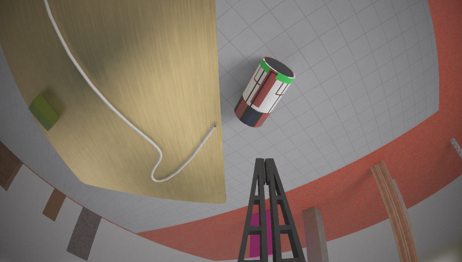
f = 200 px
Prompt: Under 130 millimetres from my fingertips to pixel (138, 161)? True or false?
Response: False.

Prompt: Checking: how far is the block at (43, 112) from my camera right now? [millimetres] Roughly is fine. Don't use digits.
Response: Two hundred ten millimetres.

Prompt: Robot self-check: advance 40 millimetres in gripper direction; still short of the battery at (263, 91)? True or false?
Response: True.

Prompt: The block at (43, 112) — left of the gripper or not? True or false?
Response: True.

